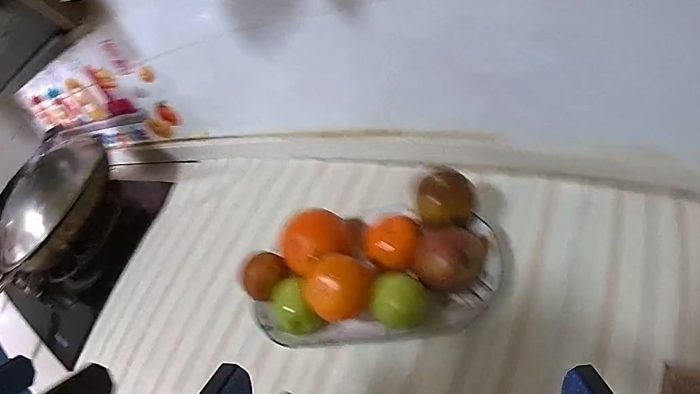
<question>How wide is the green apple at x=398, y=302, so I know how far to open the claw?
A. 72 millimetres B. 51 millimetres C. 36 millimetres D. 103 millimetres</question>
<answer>B.</answer>
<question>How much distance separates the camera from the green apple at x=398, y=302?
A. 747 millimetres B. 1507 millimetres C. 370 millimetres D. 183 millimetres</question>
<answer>C.</answer>
